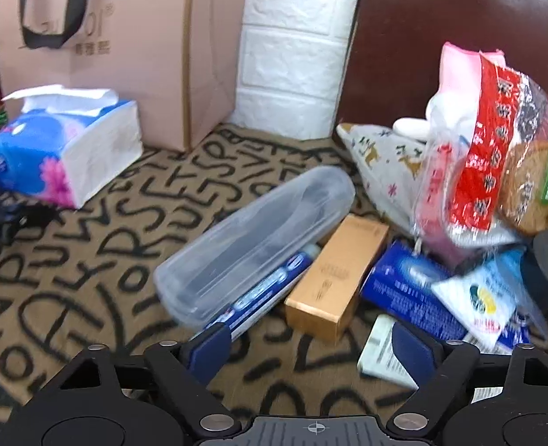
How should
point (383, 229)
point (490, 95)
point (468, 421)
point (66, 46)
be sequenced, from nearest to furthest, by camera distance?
point (468, 421), point (490, 95), point (383, 229), point (66, 46)

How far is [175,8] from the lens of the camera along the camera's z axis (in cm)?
22.1

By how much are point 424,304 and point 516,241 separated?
99 mm

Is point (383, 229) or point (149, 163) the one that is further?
point (149, 163)

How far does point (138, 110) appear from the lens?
0.29 meters

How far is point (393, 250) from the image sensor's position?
7.45 inches

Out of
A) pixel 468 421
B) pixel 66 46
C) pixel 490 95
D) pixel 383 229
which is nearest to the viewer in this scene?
pixel 468 421

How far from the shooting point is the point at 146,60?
0.25 meters

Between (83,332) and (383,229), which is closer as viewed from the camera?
(83,332)

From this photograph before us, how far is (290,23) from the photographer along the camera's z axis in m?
0.32

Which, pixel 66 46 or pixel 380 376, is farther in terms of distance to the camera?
pixel 66 46

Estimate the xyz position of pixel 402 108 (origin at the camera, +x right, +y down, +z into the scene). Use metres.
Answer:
(0.134, -0.125, 0.318)

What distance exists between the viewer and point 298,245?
22.0cm

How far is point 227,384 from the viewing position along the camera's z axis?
155mm

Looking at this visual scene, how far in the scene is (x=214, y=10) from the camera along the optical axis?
0.26 metres

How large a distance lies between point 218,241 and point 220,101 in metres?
0.21

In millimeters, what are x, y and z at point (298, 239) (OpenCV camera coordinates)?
(16, 11, 222)

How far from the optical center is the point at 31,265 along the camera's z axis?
19.5 centimetres

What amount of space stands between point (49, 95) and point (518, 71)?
45.6 cm

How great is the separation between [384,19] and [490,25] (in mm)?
110

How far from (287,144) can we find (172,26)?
177 mm

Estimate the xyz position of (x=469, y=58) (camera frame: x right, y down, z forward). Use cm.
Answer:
(18.4, -16.6, 25.2)

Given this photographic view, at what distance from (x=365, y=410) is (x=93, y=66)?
363 mm
